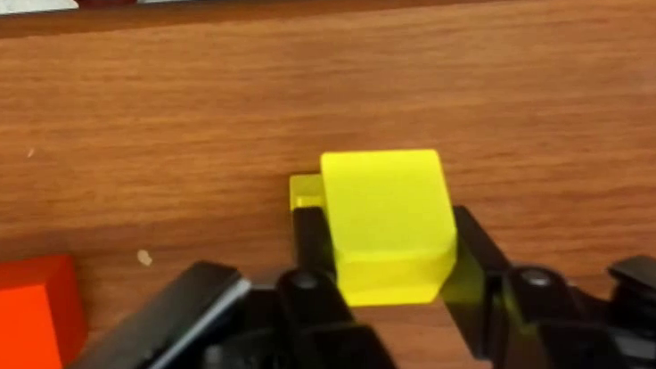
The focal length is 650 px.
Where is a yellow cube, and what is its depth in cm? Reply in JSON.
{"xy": [389, 211], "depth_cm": 15.8}
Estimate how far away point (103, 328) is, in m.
0.219
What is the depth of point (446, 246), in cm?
15.3
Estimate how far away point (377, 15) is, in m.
0.201
